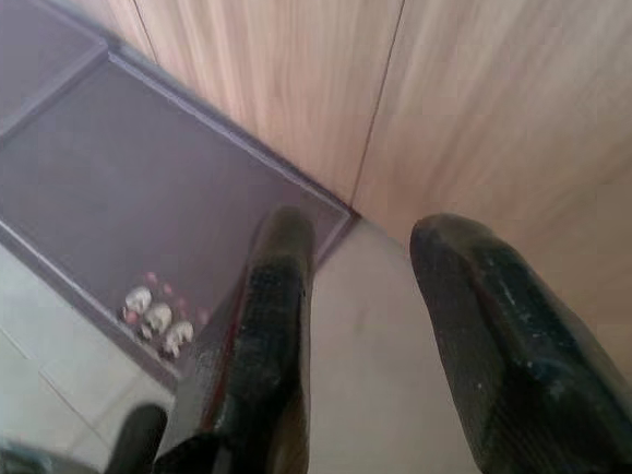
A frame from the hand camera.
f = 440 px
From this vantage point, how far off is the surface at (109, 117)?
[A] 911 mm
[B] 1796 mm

A

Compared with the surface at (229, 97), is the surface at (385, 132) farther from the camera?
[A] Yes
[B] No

B

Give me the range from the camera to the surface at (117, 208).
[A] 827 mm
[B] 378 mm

A

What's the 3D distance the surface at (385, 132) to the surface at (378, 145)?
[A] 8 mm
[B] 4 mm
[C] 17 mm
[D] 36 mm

D

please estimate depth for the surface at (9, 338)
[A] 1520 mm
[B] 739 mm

B

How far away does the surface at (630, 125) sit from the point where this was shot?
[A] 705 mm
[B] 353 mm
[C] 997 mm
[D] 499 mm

B

